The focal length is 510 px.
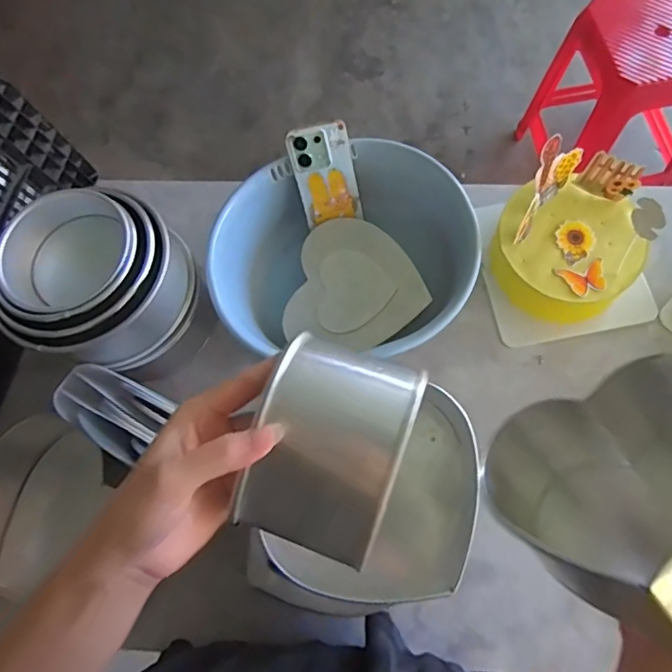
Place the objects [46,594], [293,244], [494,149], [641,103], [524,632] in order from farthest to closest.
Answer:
[494,149], [641,103], [293,244], [524,632], [46,594]

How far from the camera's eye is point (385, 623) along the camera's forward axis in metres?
0.533

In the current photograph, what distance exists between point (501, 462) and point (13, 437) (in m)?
0.551

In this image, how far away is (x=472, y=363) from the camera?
0.643m

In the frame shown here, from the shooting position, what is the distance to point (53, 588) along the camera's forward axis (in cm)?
29.1

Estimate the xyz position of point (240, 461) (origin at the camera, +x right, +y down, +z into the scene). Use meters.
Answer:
(-0.045, 0.060, 0.265)

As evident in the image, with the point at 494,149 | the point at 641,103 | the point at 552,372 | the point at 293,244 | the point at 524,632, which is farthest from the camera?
the point at 494,149

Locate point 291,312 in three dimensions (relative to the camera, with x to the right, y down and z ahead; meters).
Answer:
(-0.052, -0.033, 0.644)

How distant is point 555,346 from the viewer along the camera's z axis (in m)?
0.637

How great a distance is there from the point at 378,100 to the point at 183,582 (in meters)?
1.413

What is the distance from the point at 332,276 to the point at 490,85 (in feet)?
4.237

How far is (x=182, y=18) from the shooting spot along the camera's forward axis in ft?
5.840

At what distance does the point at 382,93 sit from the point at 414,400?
152.2cm

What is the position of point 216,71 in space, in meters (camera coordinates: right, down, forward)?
(-0.411, -0.928, 1.734)

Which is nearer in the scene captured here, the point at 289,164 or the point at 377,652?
the point at 377,652

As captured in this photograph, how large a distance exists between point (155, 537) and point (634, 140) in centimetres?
174.2

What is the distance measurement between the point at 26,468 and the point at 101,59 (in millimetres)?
1542

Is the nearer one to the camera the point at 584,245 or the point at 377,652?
the point at 377,652

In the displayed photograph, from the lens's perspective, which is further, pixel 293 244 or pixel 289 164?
pixel 293 244

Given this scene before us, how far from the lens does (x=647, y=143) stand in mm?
1457

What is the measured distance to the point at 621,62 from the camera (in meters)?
0.964

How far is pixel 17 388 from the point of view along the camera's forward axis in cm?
73.1

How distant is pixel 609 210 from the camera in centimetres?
58.9
